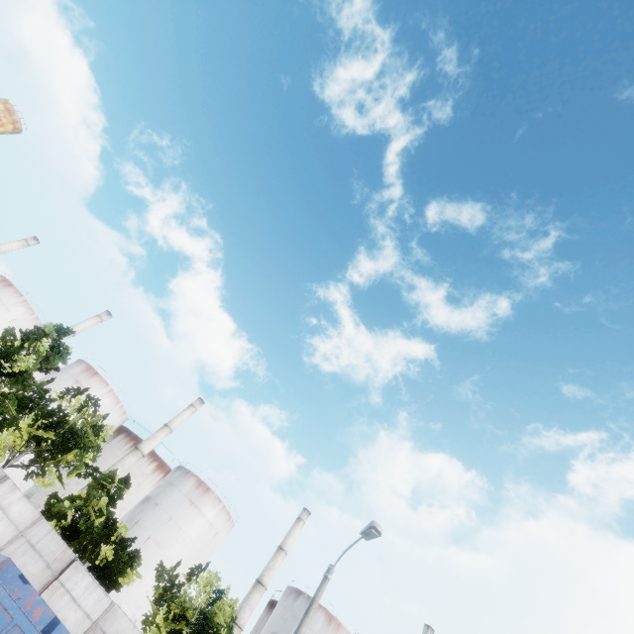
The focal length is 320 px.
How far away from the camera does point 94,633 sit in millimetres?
15016

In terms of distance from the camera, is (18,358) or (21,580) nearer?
(21,580)

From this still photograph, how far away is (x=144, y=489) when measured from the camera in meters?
73.6

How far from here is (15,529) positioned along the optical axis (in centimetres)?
1606

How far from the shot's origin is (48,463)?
2089 cm

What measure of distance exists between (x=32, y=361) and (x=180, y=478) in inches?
1238

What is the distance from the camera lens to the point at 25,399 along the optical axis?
22.9 meters

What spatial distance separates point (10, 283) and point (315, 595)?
6788cm

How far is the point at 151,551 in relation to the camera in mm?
39531

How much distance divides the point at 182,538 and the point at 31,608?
3391 cm

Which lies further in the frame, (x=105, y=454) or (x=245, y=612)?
(x=105, y=454)

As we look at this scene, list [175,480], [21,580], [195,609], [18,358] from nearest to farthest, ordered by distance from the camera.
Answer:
[21,580]
[195,609]
[18,358]
[175,480]

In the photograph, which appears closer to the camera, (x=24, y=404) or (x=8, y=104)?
(x=24, y=404)

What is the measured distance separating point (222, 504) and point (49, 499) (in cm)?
2782

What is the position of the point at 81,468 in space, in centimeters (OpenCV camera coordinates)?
(-1546, 993, 2083)

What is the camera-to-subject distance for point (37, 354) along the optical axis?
77.9 ft

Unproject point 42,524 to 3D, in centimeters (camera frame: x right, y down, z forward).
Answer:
(-1434, 1082, 1653)

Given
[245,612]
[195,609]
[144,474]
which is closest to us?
[195,609]

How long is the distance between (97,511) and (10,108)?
100435 millimetres

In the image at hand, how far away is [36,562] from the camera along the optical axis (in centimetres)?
1567

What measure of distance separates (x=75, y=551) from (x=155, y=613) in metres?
6.32

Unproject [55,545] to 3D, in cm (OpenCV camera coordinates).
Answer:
(-1341, 1173, 1628)

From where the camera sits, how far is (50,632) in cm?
1284
